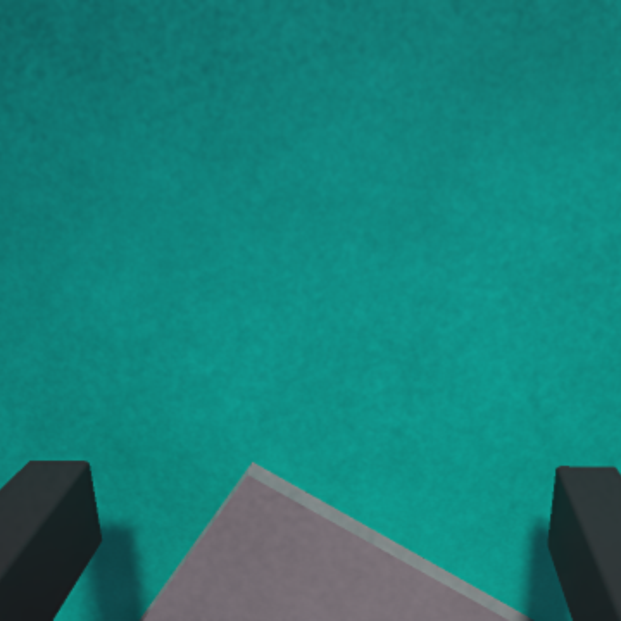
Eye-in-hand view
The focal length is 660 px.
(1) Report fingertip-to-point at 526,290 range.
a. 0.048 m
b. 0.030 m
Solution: a
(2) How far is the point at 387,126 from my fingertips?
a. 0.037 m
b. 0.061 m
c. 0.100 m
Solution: b
